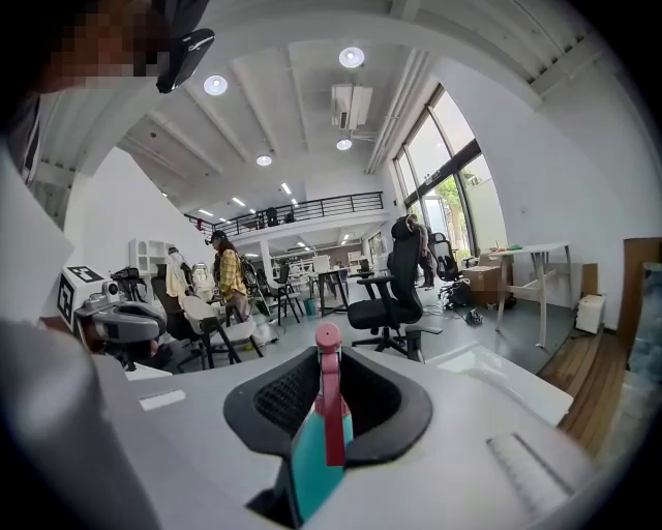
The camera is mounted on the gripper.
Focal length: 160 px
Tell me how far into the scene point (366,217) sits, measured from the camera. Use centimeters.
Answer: 594.9cm
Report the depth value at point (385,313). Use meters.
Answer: 1.049m
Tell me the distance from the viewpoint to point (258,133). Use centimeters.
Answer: 444.4cm
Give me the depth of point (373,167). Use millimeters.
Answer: 5673mm
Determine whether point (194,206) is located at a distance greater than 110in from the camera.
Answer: yes
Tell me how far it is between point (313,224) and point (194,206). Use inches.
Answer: 255.6in
